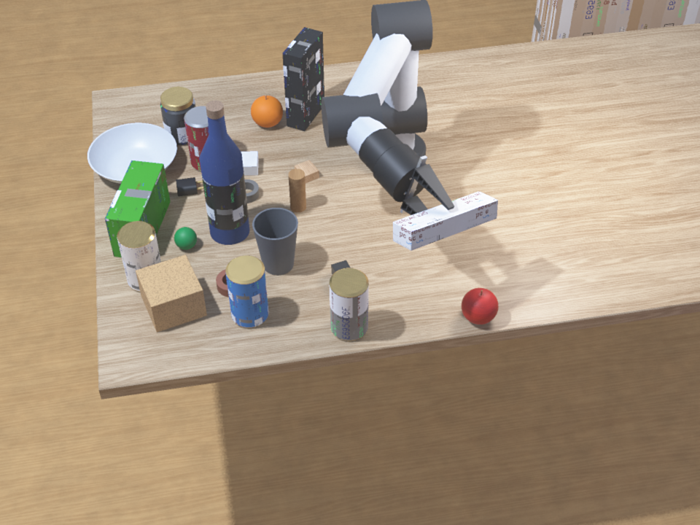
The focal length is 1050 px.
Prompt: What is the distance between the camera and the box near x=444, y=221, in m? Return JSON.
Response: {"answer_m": 1.71}

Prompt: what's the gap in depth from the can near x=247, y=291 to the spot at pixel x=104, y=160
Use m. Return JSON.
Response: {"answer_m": 0.36}

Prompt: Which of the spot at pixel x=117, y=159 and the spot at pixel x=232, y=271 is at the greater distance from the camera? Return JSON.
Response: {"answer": "spot at pixel x=117, y=159"}

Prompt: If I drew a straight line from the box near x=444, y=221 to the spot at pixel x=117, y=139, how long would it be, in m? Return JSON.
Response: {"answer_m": 0.80}

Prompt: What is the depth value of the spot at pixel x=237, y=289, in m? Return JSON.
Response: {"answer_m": 1.78}

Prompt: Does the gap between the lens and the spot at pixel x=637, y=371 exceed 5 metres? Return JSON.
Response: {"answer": false}

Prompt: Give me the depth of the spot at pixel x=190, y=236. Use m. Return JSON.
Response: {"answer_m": 1.95}

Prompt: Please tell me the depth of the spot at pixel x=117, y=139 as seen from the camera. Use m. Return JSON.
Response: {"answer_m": 2.16}

